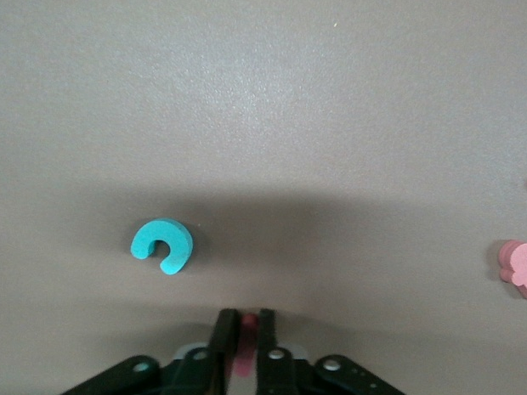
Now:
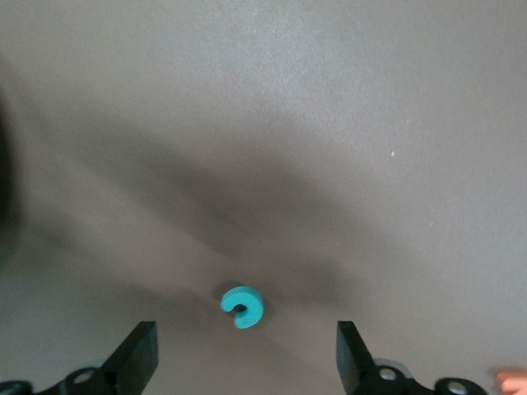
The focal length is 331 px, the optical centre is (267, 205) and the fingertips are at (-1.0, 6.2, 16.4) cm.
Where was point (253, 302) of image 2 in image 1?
[178, 235]
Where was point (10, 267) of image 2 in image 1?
out of view
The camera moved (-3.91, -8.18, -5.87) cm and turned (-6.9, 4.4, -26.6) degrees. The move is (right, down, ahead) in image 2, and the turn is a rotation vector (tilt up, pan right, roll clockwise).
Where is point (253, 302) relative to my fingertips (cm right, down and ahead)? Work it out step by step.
In image 1: (178, 235)
Lens distortion: small
Without the rotation = (178, 235) rotated by (6.9, -4.4, 26.6) degrees = (156, 147)
Parallax in y = 147 - 302 = -155 px
Pixels from centre = 147 - 205 = -58 px
Depth = (focal length * move down - pixels from centre * move ahead) / parallax = (331 * (-8.18) - (-58) * (-5.87)) / (-155) = (-2707.58 - 340.46) / (-155) = -3048.04 / (-155) = 19.7 cm
Right of the camera = (x - centre x) * depth / focal length = (253 - 267) * 19.7 / 331 = -0.8 cm
Down from the camera = (y - centre y) * depth / focal length = (302 - 205) * 19.7 / 331 = 5.8 cm
From the fingertips = (right, down, depth) - fingertips = (-0.8, 5.8, 19.7) - (-1.0, 6.2, 16.4) = (0.2, -0.4, 3.3) cm
Between the fingers? no
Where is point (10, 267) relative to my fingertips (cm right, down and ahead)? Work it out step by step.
In image 1: out of view, so can't triangulate
Depth ~ 19.5 cm
Right of the camera ~ -15.4 cm
Down from the camera ~ 3.7 cm
From the fingertips = (right, down, depth) - fingertips = (-15.4, 3.7, 19.5) - (-1.0, 6.2, 16.4) = (-14.4, -2.5, 3.1) cm
Between the fingers? no
